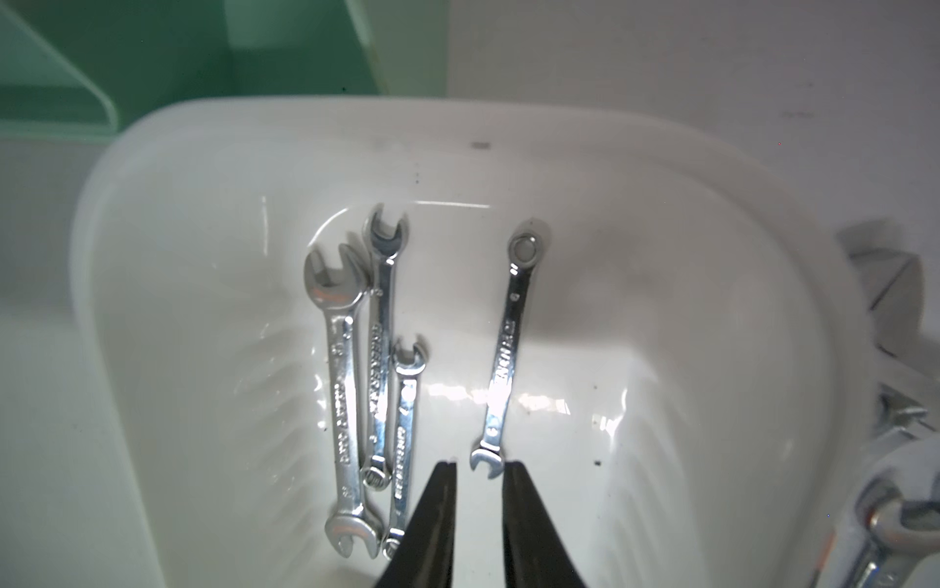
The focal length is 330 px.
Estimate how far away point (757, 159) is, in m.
0.10
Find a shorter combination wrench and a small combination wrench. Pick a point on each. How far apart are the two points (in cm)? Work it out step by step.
Shorter combination wrench: at (524, 243), depth ~ 11.7 cm
Small combination wrench: at (387, 248), depth ~ 12.4 cm
Difference in the image plane ~ 5.1 cm
Depth difference = 12.4 - 11.7 = 0.7 cm
Straight-line distance = sqrt(difference in the image plane**2 + depth difference**2) = sqrt(5.1**2 + 0.7**2) = 5.1 cm
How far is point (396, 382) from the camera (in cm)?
14.3
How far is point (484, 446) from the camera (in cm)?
14.4
